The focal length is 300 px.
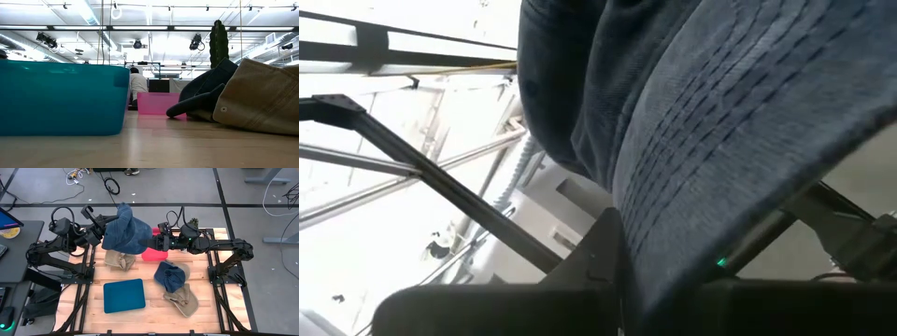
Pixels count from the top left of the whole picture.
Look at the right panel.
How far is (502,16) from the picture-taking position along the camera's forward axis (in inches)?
117.02

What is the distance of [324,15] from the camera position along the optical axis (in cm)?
100.1

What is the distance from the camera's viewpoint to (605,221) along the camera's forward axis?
91 millimetres

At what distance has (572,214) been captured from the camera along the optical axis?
5660 millimetres

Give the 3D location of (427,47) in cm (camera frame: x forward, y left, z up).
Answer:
(140.4, 78.6, 57.7)

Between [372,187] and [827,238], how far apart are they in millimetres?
3324

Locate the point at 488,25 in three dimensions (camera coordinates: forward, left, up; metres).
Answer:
(2.853, 1.019, 1.374)

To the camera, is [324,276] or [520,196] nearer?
[324,276]

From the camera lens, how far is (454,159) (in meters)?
3.57

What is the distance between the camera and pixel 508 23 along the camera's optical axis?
310.1cm

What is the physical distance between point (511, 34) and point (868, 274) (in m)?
3.47

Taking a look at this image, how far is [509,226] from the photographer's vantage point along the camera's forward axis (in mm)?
599

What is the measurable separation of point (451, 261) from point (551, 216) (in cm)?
177.9

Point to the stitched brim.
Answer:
(720, 140)

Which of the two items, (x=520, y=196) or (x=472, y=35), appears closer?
(x=472, y=35)

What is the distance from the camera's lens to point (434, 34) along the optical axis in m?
1.44

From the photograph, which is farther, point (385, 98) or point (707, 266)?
point (385, 98)

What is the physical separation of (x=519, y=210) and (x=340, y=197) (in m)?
3.17
